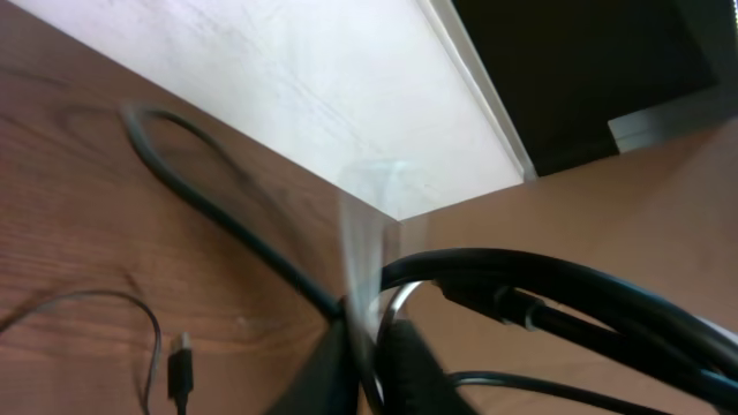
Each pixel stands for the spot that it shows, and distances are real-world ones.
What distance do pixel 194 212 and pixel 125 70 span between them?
20.1cm

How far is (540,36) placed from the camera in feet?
2.16

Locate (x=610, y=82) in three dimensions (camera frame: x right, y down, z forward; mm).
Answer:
(476, -251, 740)

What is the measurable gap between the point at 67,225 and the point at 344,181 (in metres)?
0.52

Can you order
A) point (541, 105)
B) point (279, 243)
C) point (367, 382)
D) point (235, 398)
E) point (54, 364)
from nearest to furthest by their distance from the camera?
point (367, 382), point (54, 364), point (235, 398), point (279, 243), point (541, 105)

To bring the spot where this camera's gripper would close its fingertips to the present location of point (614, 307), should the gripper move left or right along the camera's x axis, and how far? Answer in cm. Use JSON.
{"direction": "right", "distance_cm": 5.4}

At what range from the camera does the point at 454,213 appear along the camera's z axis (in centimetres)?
98.6

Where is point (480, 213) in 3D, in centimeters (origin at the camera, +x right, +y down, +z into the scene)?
(27.4, 1.5, 94.9)

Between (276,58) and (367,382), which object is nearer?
(367,382)

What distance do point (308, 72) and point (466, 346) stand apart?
69.5 centimetres

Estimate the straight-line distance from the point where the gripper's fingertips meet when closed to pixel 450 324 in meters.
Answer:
0.87

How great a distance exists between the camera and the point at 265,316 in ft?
1.87

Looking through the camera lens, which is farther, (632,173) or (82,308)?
(632,173)

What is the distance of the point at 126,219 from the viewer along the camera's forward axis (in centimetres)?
43.0

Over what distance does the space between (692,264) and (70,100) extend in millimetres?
1005

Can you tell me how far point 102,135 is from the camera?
1.419 feet

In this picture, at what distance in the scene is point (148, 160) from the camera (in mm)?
473

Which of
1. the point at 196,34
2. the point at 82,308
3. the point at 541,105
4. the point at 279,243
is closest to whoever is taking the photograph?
the point at 82,308

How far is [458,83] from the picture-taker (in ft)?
1.85

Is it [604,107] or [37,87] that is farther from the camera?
[604,107]

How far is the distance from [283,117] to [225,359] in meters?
0.37

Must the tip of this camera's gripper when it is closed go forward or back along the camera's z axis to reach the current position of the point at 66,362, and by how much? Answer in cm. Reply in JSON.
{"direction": "forward", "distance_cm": 25.3}

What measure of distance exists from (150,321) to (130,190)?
0.15 meters

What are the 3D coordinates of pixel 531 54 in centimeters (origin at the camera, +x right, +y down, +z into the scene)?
(29.5, -28.5, 69.1)

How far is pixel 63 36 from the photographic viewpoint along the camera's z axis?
42.5 cm

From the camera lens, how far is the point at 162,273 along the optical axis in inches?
17.74

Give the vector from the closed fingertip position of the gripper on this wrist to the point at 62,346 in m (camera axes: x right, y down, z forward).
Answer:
(-0.291, 0.097, 0.255)
